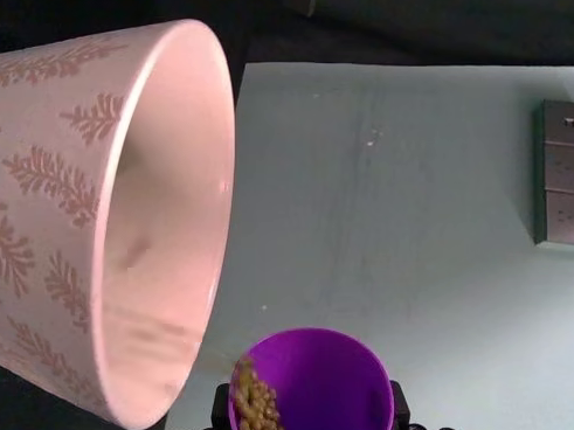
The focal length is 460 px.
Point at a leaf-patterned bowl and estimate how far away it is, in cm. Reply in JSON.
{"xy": [68, 174], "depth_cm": 9.7}
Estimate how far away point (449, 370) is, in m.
0.710
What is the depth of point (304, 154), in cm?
83.1
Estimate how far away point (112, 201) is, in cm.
21.2
